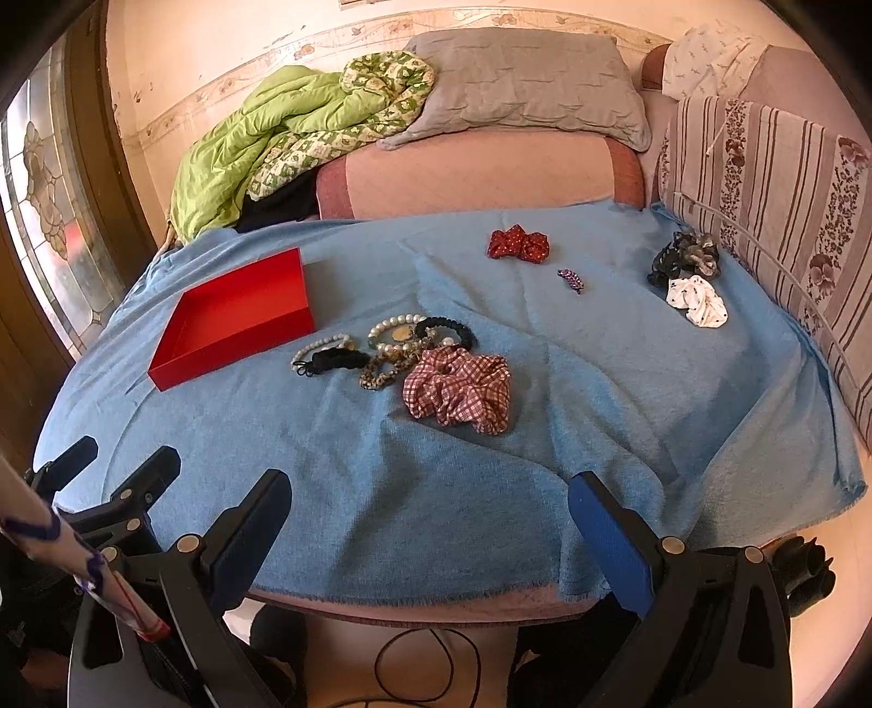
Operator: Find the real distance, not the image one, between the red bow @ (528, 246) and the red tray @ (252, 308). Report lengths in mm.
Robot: About 412 mm.
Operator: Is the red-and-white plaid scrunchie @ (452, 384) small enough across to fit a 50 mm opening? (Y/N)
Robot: N.
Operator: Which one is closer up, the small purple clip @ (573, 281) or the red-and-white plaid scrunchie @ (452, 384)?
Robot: The red-and-white plaid scrunchie.
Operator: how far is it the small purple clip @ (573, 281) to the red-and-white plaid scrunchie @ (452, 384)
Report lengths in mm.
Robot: About 249 mm.
